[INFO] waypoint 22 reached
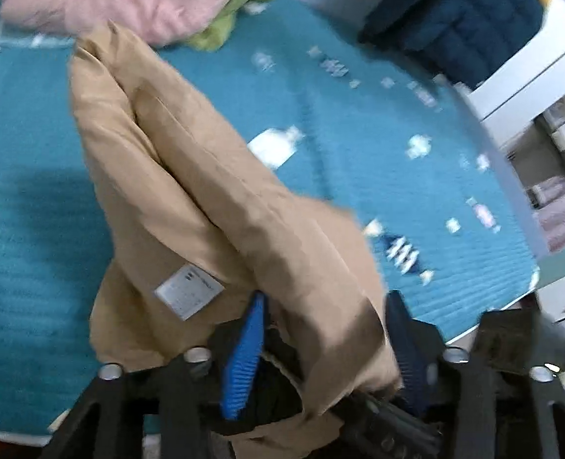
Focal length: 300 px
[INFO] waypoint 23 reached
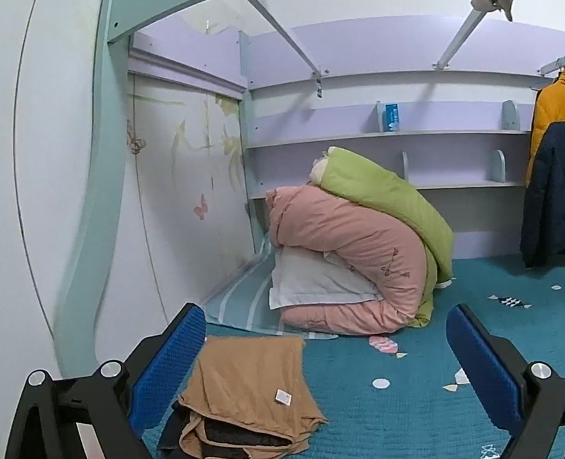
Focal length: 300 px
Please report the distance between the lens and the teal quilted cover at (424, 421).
0.484 meters

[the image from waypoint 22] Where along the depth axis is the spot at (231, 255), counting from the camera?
0.124 meters

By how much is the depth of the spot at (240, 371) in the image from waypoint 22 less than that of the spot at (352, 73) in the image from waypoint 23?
1.092 meters

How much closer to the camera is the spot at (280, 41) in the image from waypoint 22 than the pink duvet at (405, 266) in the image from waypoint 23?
0.167 meters

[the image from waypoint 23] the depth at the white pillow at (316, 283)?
0.869 meters

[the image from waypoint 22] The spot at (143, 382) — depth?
0.072 meters

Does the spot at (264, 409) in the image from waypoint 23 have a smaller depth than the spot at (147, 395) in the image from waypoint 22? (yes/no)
no

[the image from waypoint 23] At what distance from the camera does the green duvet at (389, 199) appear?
0.884 meters

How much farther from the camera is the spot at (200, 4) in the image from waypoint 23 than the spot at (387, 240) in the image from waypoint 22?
0.386 meters

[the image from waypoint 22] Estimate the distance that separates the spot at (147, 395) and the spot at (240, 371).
0.027 meters

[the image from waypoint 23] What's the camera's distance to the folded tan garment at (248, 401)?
0.489 meters

